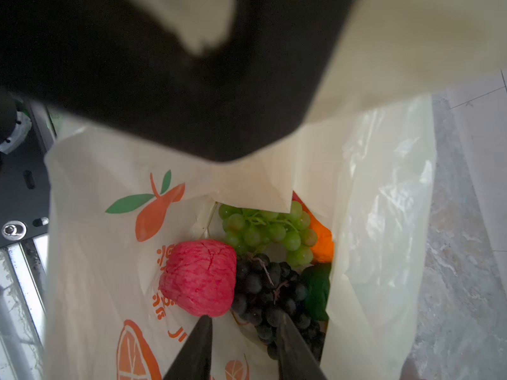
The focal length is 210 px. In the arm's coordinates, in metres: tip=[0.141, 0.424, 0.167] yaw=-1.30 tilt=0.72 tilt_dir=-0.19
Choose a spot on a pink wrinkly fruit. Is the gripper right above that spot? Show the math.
Pink wrinkly fruit: at (199, 276)
Going straight down, the gripper lands at: (204, 283)
Error right in the picture ≈ -0.004 m
Error up in the picture ≈ 0.005 m
Picture right, in the arm's axes = (cos(yaw), sin(yaw)) = (cos(-1.30), sin(-1.30)) = (0.267, -0.964)
Picture up, in the arm's axes = (-sin(yaw), cos(yaw)) = (0.964, 0.267)
Move = error right · picture right + error up · picture up = -0.004 · (0.267, -0.964) + 0.005 · (0.964, 0.267) = (0.004, 0.005) m
Goal = tip + move = (0.141, 0.424) + (0.004, 0.005) = (0.145, 0.429) m
Length of the move = √(0.004² + 0.005²) = 0.006 m
Lined up (within 0.02 m)? 0.006 < 0.02, so yes
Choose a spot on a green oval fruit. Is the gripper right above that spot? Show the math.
Green oval fruit: at (316, 289)
Going straight down, the gripper lands at: (204, 283)
Error right in the picture ≈ 0.121 m
Error up in the picture ≈ -0.015 m
Picture right, in the arm's axes = (cos(yaw), sin(yaw)) = (cos(-1.30), sin(-1.30)) = (0.267, -0.964)
Picture up, in the arm's axes = (-sin(yaw), cos(yaw)) = (0.964, 0.267)
Move = error right · picture right + error up · picture up = 0.121 · (0.267, -0.964) + (-0.015) · (0.964, 0.267) = (0.018, -0.121) m
Goal = tip + move = (0.141, 0.424) + (0.018, -0.121) = (0.159, 0.303) m
Length of the move = √(0.018² + (-0.121)²) = 0.122 m
Lined up (within 0.02 m)? 0.122 ≥ 0.02, so no
